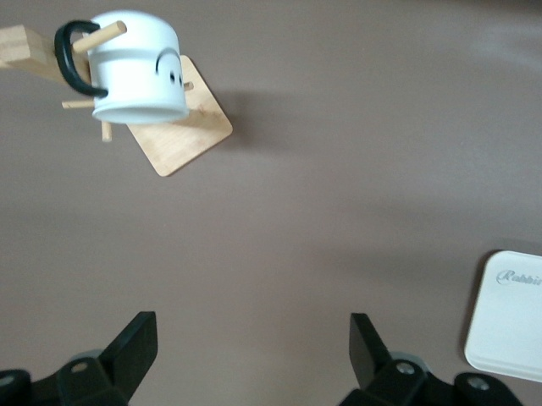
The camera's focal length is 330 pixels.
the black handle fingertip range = 297 mm.
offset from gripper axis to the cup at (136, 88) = 117 mm left, then 159 mm up.
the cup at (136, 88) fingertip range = 250 mm.
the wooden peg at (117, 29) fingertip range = 247 mm.
